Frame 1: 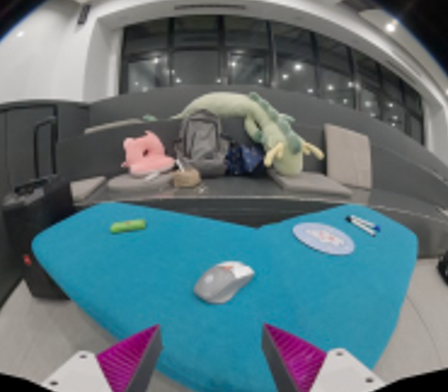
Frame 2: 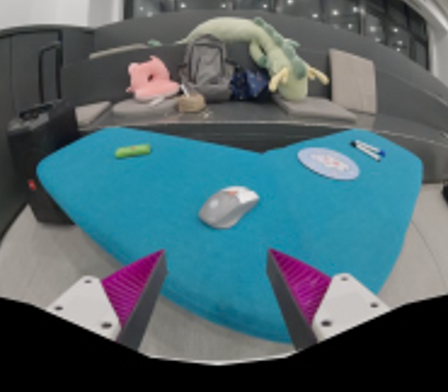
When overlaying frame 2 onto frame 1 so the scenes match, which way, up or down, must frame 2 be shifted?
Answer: Down
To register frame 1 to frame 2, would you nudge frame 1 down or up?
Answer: Up
